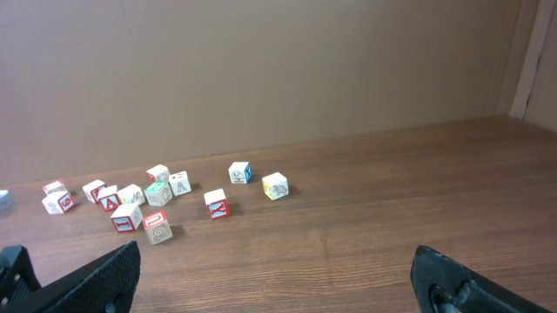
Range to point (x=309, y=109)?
Somewhere near 24.1 in.
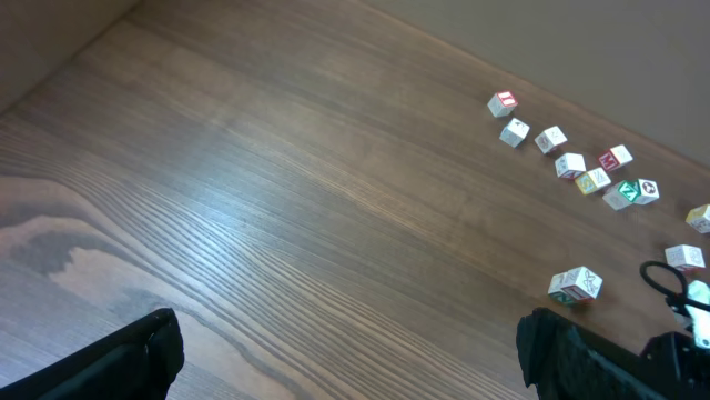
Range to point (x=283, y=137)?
Somewhere near 21.5 in.
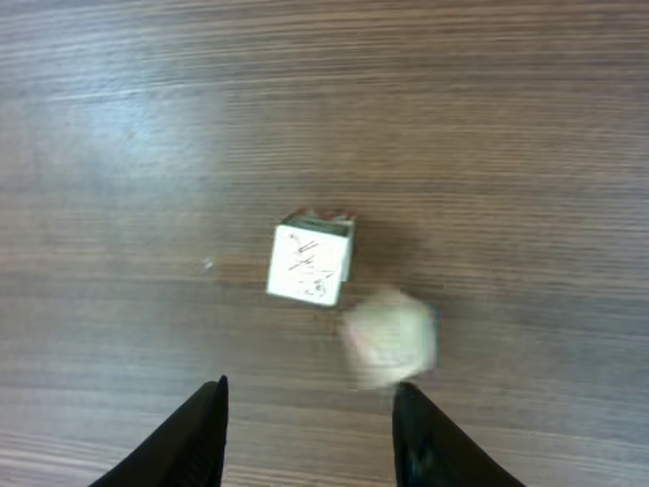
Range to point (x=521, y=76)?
Somewhere near 8.5 in.
